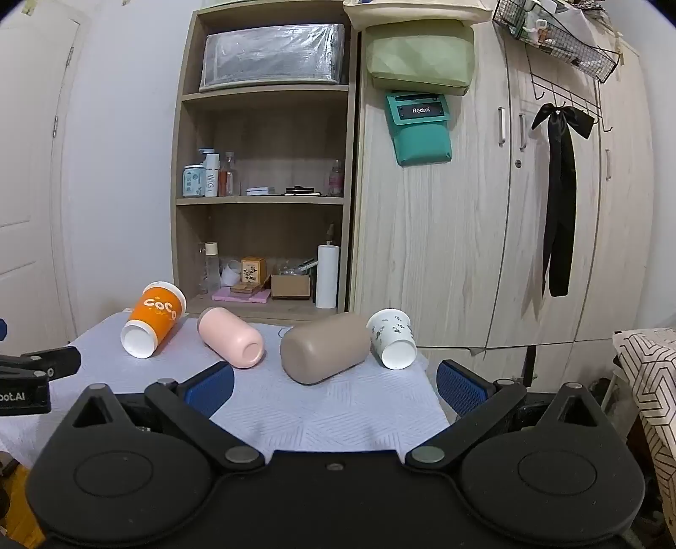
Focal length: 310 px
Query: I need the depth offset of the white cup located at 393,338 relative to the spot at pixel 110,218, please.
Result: -65.8 centimeters
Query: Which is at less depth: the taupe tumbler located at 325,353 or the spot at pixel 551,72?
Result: the taupe tumbler located at 325,353
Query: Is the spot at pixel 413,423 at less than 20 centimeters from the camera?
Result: no
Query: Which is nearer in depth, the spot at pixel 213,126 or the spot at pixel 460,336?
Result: the spot at pixel 460,336
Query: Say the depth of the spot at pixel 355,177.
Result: 69.4 centimeters
